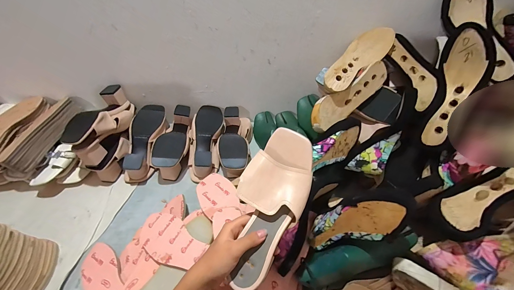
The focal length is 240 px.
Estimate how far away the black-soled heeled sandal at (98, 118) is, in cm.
65.3
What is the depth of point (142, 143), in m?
0.661
